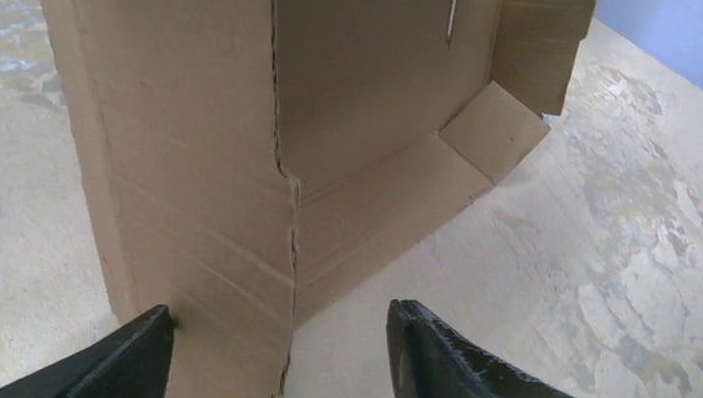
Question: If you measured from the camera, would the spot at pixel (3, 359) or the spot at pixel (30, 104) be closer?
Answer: spot at pixel (3, 359)

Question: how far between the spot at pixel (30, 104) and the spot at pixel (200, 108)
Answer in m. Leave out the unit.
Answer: 0.247

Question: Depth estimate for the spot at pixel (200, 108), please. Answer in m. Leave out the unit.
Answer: 0.106

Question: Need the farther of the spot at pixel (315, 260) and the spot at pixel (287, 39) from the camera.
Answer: spot at pixel (315, 260)

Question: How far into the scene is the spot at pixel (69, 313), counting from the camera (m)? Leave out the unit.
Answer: 0.229

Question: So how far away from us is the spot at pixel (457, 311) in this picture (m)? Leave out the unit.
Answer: 0.304

